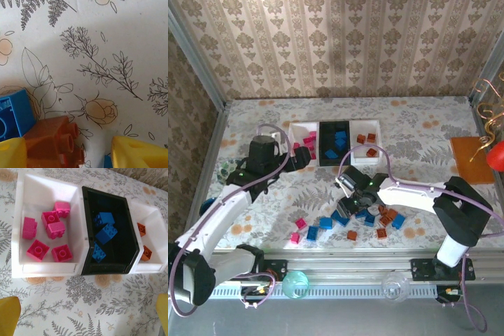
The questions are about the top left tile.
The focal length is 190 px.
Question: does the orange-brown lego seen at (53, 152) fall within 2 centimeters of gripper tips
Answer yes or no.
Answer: Yes

